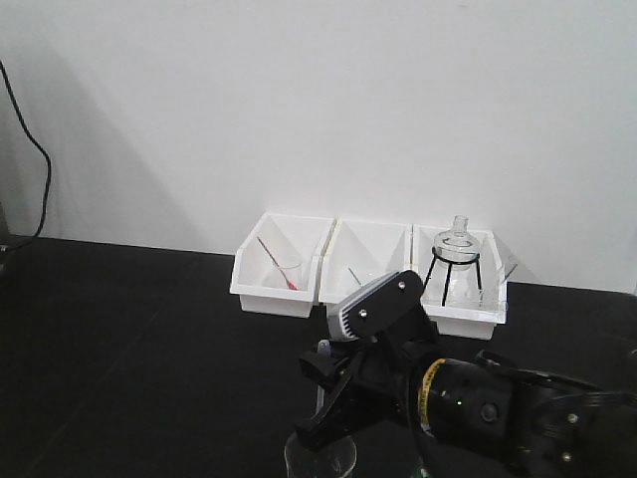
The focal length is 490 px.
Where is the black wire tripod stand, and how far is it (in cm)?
(476, 259), 95.3 cm
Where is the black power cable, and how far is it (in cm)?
(47, 186), 113.9 cm
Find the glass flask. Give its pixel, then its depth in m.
(456, 248), 0.847 m
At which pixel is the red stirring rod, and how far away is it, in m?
(291, 286), 0.994 m
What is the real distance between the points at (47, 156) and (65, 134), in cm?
7.1
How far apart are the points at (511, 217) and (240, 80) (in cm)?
60.0
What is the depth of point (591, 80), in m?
0.84
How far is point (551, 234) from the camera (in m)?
0.97
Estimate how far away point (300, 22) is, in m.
0.90
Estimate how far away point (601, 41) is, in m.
0.81
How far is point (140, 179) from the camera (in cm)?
109.5
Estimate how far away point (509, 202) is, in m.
0.96
